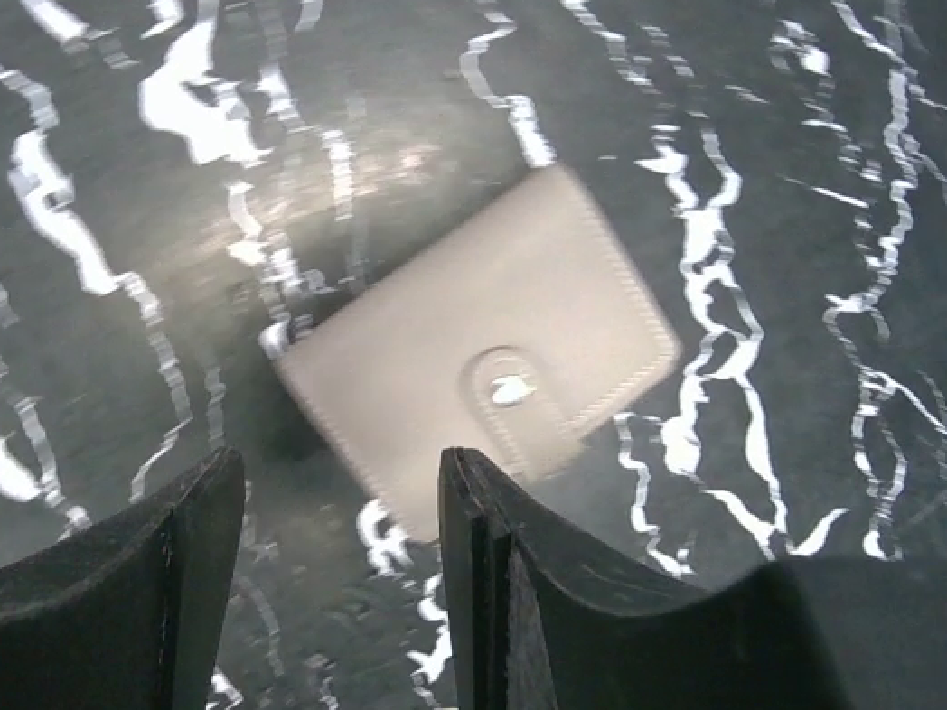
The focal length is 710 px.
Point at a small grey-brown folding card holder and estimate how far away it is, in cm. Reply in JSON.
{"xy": [519, 329], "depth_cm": 21.3}
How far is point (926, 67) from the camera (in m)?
0.228
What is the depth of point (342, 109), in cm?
21.8
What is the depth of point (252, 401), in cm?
23.1
